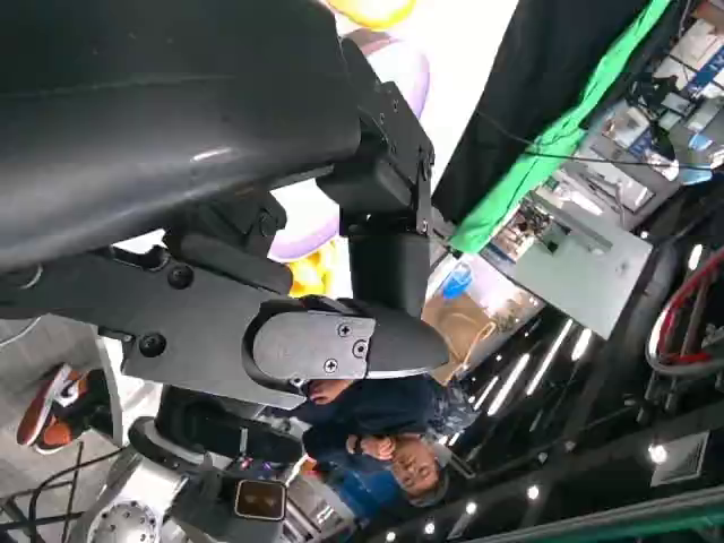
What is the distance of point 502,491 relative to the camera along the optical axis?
3.85 meters

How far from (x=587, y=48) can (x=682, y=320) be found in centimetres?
403.2

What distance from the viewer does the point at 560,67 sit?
2.463ft

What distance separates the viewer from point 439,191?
1007 mm

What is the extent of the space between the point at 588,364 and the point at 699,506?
200.8cm

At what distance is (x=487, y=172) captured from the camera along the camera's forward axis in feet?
3.06

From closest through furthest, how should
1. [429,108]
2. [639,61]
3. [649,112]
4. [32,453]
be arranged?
1. [429,108]
2. [639,61]
3. [649,112]
4. [32,453]

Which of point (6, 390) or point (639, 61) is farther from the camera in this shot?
point (6, 390)

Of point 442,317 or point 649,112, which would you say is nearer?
point 649,112

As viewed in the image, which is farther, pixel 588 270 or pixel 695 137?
pixel 588 270

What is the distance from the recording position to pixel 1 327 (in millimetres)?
1194

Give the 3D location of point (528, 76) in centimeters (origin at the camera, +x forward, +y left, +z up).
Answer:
(78.2, -28.4, 35.0)

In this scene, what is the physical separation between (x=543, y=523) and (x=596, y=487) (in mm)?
485

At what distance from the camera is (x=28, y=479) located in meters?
1.72

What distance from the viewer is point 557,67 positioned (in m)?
0.75

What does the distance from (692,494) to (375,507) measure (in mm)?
3557

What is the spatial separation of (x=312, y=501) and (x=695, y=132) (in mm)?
5152

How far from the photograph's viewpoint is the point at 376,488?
5.14m

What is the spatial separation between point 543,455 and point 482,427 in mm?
1032

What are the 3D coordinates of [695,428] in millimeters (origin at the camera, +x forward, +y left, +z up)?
(2710, -2013, -958)

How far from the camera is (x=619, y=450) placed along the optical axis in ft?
10.13

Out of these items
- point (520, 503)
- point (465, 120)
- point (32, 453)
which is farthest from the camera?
point (520, 503)

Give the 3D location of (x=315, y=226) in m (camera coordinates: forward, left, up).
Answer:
(0.415, 0.049, 0.043)
